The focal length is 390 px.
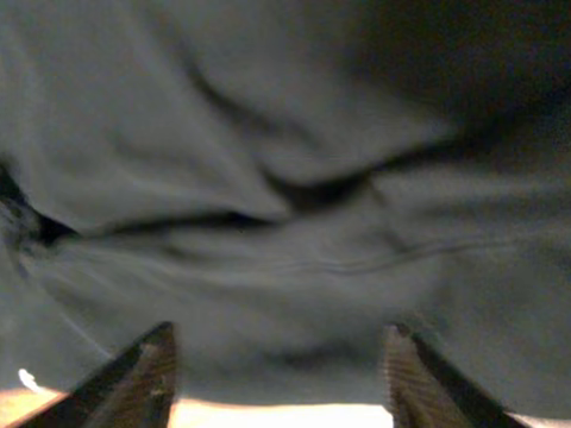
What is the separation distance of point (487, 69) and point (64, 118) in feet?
0.690

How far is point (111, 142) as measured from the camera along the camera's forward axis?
20.5 cm

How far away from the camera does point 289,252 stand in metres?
0.188

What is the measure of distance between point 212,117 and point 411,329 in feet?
0.444

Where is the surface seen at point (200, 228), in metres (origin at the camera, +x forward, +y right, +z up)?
(0.202, -0.044, -0.008)

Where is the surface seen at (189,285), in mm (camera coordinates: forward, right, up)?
(214, -53, -40)

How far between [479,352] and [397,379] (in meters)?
0.108

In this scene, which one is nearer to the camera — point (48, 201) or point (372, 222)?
point (372, 222)

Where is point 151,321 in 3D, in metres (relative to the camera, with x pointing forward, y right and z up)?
(0.231, -0.080, -0.065)

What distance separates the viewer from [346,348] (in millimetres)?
194

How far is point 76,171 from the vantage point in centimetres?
22.0

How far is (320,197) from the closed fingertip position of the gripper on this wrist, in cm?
9.3

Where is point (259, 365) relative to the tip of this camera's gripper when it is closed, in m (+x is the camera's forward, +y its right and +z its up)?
(0.115, -0.013, -0.048)

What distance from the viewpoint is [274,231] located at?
0.183 m

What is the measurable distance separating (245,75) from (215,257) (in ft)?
0.302

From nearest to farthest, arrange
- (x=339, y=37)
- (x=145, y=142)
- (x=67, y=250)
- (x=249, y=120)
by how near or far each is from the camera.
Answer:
1. (x=339, y=37)
2. (x=249, y=120)
3. (x=145, y=142)
4. (x=67, y=250)

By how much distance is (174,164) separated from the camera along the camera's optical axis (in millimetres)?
193

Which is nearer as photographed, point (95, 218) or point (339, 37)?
point (339, 37)

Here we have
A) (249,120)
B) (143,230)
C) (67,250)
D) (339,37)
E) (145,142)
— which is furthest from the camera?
(67,250)

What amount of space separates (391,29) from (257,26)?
0.054 m

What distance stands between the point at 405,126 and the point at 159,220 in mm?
136

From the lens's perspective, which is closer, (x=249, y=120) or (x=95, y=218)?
(x=249, y=120)

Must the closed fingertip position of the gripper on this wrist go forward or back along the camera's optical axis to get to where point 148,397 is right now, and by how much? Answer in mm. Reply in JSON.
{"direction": "back", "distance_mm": 19}

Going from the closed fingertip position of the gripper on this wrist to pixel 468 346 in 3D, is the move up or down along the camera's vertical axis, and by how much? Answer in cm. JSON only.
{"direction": "down", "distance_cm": 2.5}

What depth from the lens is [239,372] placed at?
0.707 feet

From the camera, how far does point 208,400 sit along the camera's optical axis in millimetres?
232

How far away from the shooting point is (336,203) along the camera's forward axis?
174 mm
